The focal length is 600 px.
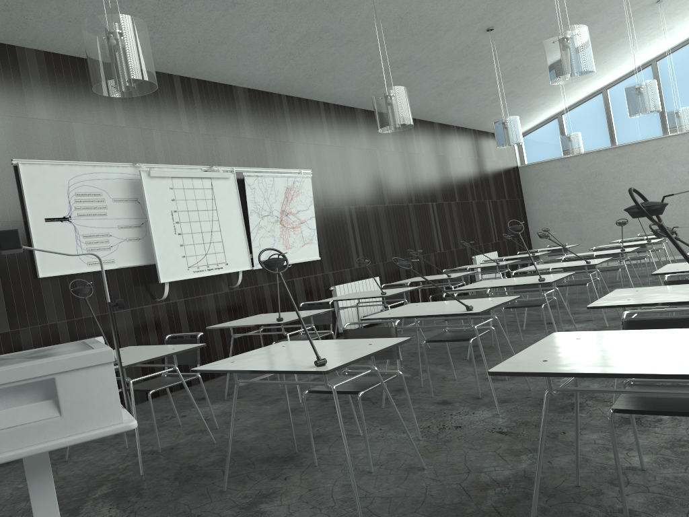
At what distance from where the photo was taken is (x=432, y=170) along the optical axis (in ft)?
35.0

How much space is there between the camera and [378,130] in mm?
5893

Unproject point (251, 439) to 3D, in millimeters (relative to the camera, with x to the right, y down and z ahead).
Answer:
(-609, 1190, 3931)

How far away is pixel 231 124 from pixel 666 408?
579cm

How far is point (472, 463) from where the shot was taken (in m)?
2.98

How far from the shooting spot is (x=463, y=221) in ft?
37.3

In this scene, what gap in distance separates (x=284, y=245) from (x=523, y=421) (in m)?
4.27

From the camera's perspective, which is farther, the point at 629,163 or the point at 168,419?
the point at 629,163

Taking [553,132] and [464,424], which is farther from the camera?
[553,132]

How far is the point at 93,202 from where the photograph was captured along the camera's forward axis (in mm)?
5389

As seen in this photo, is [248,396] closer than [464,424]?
No

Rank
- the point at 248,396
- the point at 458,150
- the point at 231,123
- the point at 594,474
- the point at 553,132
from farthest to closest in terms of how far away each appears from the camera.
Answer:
the point at 553,132
the point at 458,150
the point at 231,123
the point at 248,396
the point at 594,474

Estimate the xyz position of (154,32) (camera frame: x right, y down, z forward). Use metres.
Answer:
(-1.80, -2.14, 5.64)

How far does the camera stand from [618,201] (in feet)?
42.1

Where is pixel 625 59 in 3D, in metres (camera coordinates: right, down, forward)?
(5.53, -3.92, 11.75)

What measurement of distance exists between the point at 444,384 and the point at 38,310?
3356mm

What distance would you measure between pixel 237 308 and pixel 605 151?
9.70 m

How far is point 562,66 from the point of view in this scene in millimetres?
4689

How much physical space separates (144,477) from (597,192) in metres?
12.0

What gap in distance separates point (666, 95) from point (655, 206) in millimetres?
12524

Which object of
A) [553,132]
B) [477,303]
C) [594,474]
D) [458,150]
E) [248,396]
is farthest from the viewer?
[553,132]

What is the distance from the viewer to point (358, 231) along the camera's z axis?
8.61 meters

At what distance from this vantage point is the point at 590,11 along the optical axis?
8.94m
